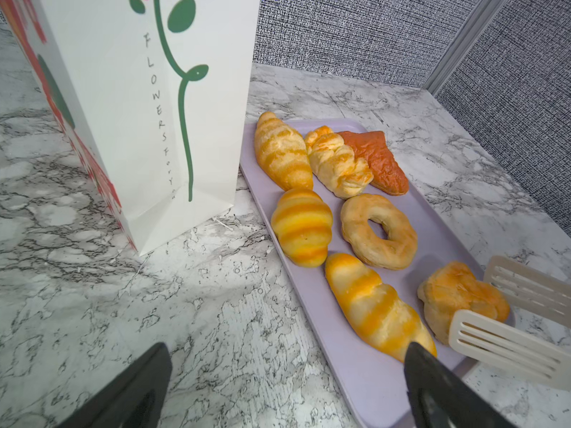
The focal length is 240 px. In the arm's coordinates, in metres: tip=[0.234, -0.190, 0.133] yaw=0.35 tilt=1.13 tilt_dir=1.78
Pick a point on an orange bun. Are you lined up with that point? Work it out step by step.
Orange bun: pixel (459, 293)
Spot straight below the gripper: (237, 386)
Error right in the picture ≈ 0.219 m
Error up in the picture ≈ 0.079 m
Picture right, in the arm's axes = (cos(yaw), sin(yaw)) = (cos(0.35), sin(0.35)) = (0.939, 0.343)
Picture up, in the arm's axes = (-sin(yaw), cos(yaw)) = (-0.343, 0.939)
Move = error right × picture right + error up × picture up = 0.219 × (0.939, 0.343) + 0.079 × (-0.343, 0.939) = (0.179, 0.149) m
Target = tip + move = (0.234, -0.190) + (0.179, 0.149) = (0.413, -0.041) m
Distance to move = √(0.179² + 0.149²) = 0.233 m
Lined up (within 0.02 m)? 0.233 ≥ 0.02, so no
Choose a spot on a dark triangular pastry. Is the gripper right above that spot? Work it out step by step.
Dark triangular pastry: pixel (377, 159)
Spot straight below the gripper: (237, 386)
Error right in the picture ≈ 0.170 m
Error up in the picture ≈ 0.266 m
Picture right, in the arm's axes = (cos(yaw), sin(yaw)) = (cos(0.35), sin(0.35)) = (0.939, 0.343)
Picture up, in the arm's axes = (-sin(yaw), cos(yaw)) = (-0.343, 0.939)
Move = error right × picture right + error up × picture up = 0.170 × (0.939, 0.343) + 0.266 × (-0.343, 0.939) = (0.068, 0.308) m
Target = tip + move = (0.234, -0.190) + (0.068, 0.308) = (0.302, 0.118) m
Distance to move = √(0.068² + 0.308²) = 0.315 m
Lined up (within 0.02 m)? 0.315 ≥ 0.02, so no
